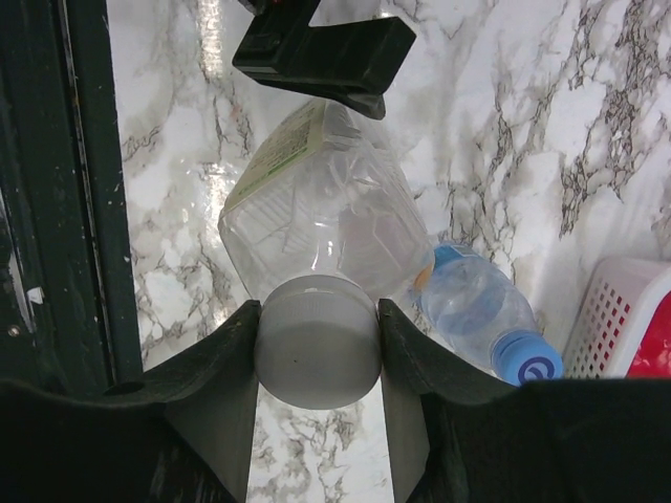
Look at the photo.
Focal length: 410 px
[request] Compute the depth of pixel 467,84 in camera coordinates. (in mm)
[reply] The depth of pixel 467,84 is 315 mm.
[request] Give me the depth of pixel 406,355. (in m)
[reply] Pixel 406,355 is at a depth of 0.092 m.
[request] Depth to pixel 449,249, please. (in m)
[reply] From the viewpoint of this photo, pixel 449,249 is 0.325 m away.
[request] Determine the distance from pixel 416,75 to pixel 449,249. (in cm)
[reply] The segment joining pixel 416,75 and pixel 449,249 has a length of 13.6 cm.
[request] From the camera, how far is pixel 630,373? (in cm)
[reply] The camera sees pixel 630,373 at a depth of 32.2 cm.
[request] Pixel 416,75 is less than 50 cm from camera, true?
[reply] Yes
